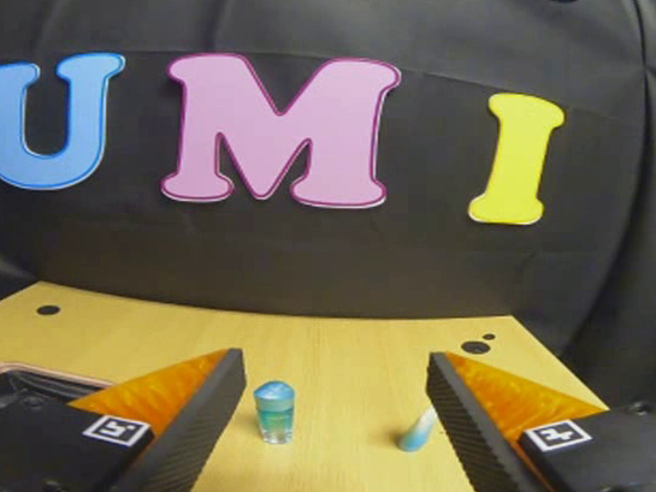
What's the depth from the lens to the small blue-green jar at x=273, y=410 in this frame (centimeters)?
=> 35
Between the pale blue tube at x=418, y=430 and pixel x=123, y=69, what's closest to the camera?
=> pale blue tube at x=418, y=430
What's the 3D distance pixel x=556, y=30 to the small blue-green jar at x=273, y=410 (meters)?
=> 0.91
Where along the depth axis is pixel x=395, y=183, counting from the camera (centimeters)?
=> 61
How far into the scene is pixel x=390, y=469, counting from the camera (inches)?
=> 14
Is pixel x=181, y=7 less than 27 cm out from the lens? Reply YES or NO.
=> NO
